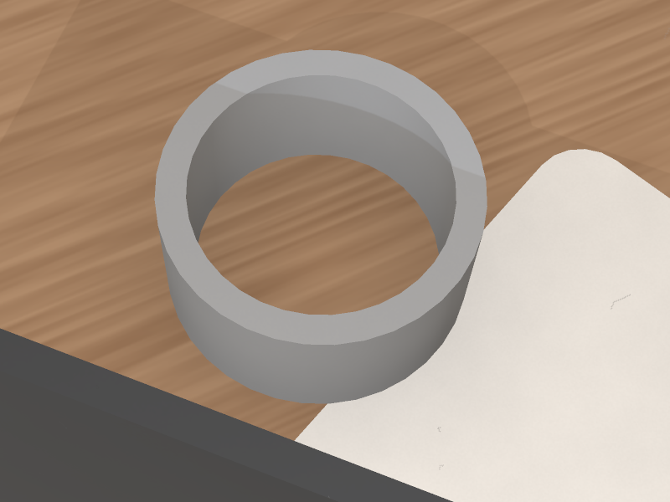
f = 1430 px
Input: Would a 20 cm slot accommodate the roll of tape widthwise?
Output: yes
